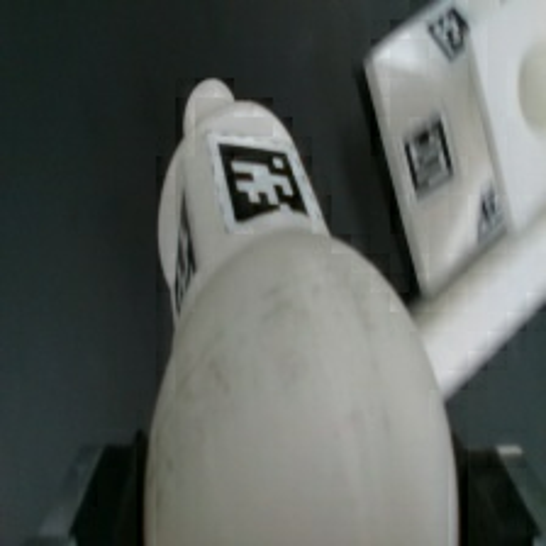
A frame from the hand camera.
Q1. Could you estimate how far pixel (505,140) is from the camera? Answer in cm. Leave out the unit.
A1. 17.0

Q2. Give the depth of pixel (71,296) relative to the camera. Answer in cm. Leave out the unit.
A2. 19.3

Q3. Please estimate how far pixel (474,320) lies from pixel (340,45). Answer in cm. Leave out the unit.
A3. 11.2

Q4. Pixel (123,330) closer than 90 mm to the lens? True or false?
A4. False

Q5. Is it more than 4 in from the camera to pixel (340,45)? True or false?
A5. True

